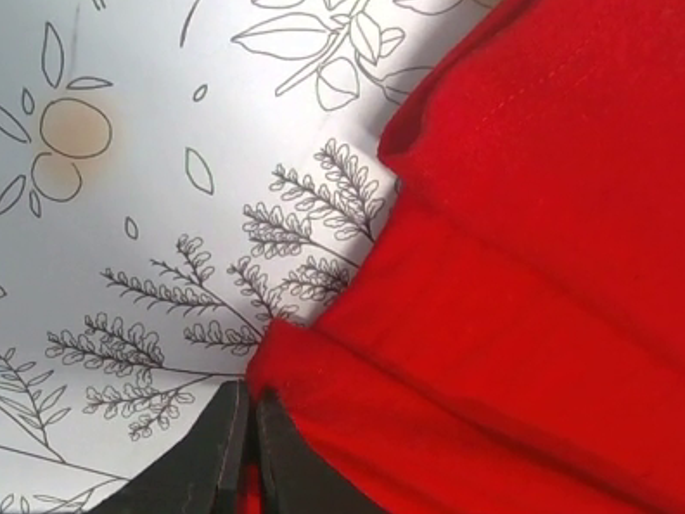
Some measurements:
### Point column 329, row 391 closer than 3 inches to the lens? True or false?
false

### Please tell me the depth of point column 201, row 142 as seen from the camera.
approx. 5.1 inches

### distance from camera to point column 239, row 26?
approx. 4.9 inches

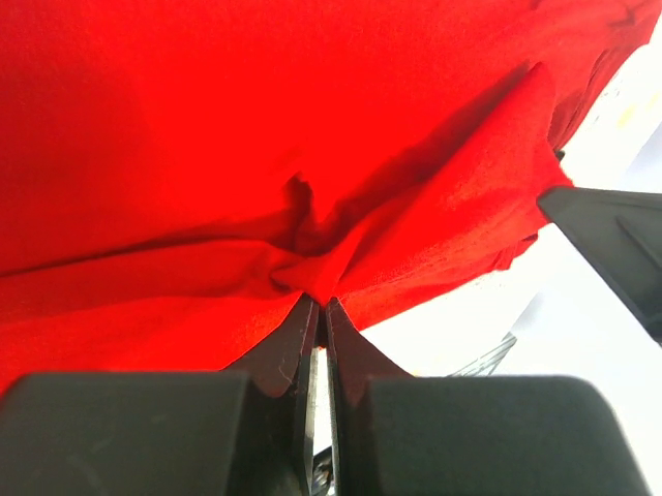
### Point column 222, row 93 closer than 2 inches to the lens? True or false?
false

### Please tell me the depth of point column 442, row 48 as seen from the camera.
approx. 6.0 inches

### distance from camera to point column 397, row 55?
approx. 5.6 inches

